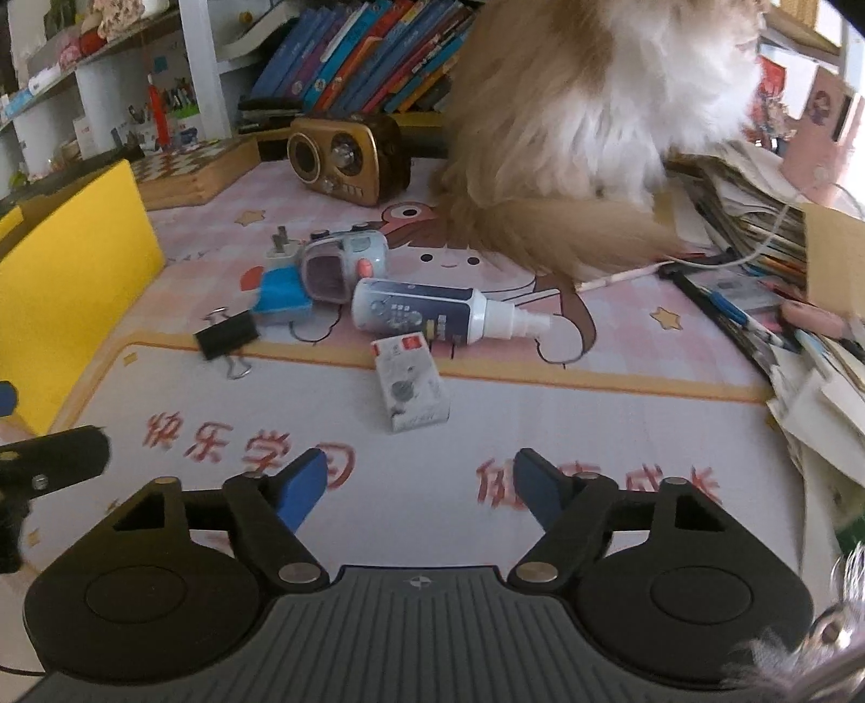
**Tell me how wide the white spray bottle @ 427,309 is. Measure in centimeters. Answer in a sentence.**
The real width of the white spray bottle @ 427,309 is roughly 3.2 cm.

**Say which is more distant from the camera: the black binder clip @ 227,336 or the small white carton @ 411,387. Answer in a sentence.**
Looking at the black binder clip @ 227,336 and the small white carton @ 411,387, the one further back is the black binder clip.

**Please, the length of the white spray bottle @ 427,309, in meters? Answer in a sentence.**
The estimate for the length of the white spray bottle @ 427,309 is 0.116 m.

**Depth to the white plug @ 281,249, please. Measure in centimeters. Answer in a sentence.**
Looking through the camera, the white plug @ 281,249 is about 27.6 cm away.

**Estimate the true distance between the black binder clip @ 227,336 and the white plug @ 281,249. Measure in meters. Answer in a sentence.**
The distance of the black binder clip @ 227,336 from the white plug @ 281,249 is about 0.078 m.

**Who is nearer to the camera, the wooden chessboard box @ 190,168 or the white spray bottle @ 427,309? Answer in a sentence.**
Between the wooden chessboard box @ 190,168 and the white spray bottle @ 427,309, the one closer to the camera is the white spray bottle.

